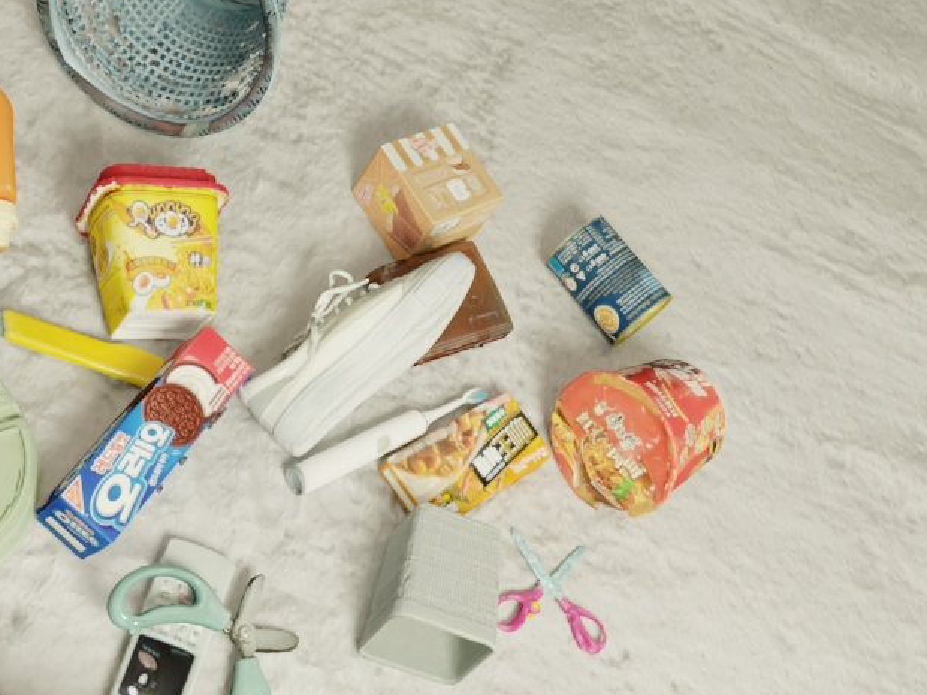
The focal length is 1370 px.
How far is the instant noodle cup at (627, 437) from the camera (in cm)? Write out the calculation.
Edges: (548, 438), (723, 437)
True size across the view ≈ 16.0 cm
Size in the image = √((723 − 548)² + (438 − 437)²) = 175 px
Depth = focal length × true size / size in the image = 1370 × 16.0 / 175 = 125.3 cm
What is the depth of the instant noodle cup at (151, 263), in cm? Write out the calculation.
Edges: (150, 164), (150, 340)
True size across the view ≈ 14.7 cm
Size in the image = 340 − 164 = 176 px
Depth = focal length × true size / size in the image = 1370 × 14.7 / 176 = 114.4 cm
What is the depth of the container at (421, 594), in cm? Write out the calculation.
Edges: (465, 516), (417, 676)
True size across the view ≈ 13.6 cm
Size in the image = √((465 − 417)² + (676 − 516)²) = 167 px
Depth = focal length × true size / size in the image = 1370 × 13.6 / 167 = 111.6 cm
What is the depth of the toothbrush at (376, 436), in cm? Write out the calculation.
Edges: (287, 485), (488, 392)
True size across the view ≈ 19.4 cm
Size in the image = √((488 − 287)² + (485 − 392)²) = 221 px
Depth = focal length × true size / size in the image = 1370 × 19.4 / 221 = 120.3 cm
